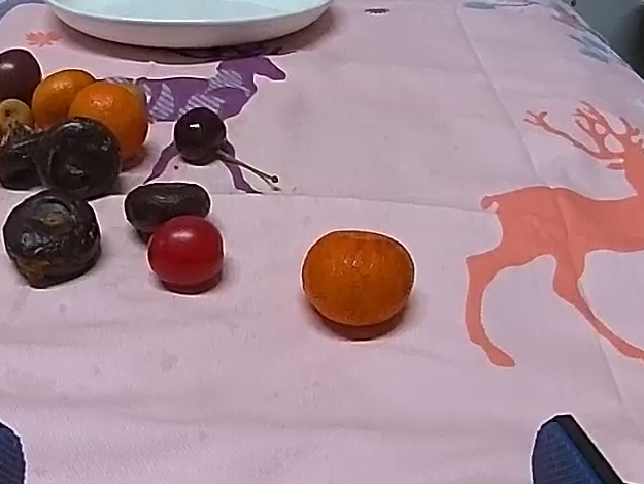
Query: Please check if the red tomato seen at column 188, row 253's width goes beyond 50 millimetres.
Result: no
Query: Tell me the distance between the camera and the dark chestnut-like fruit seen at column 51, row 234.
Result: 255 millimetres
